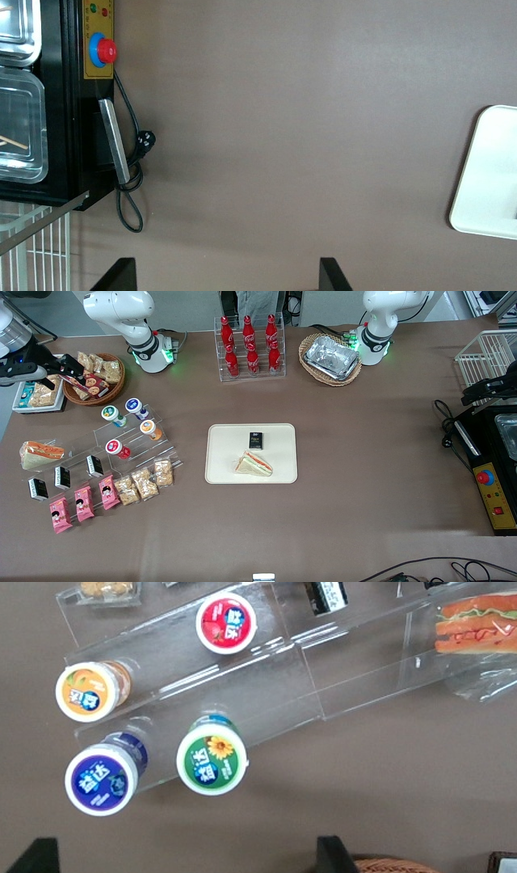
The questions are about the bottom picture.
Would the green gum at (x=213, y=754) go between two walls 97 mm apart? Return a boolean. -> true
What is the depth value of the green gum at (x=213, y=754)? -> ~0.342 m
